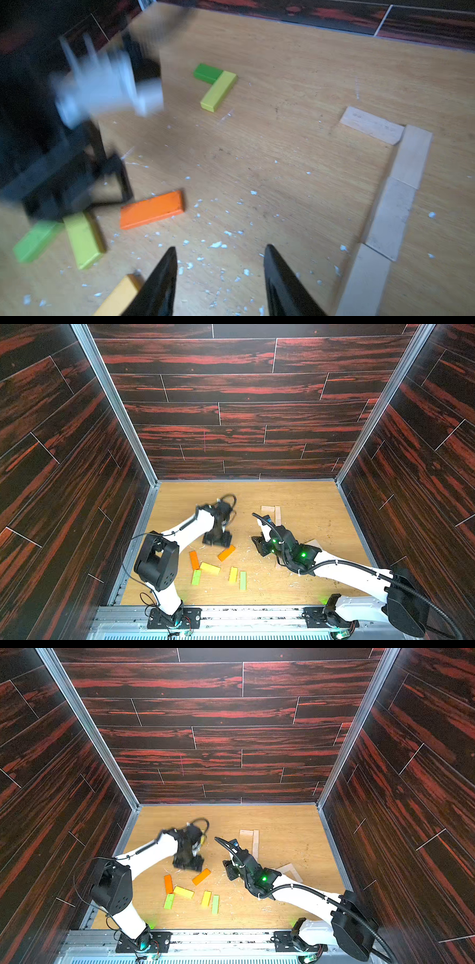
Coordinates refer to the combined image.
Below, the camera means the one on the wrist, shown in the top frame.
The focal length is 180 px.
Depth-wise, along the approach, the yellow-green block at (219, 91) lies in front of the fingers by 0.296 metres.
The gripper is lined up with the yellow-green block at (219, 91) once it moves 0.004 metres right and 0.028 metres up.
